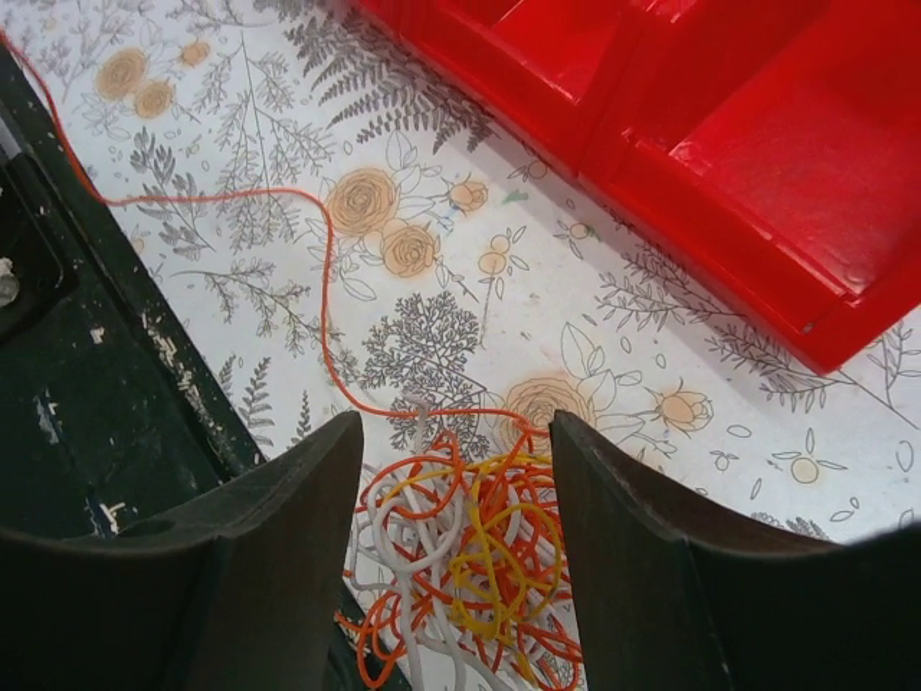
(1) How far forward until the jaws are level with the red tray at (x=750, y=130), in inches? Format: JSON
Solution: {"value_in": 6.0}
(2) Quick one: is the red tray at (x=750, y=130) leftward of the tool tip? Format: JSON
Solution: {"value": false}
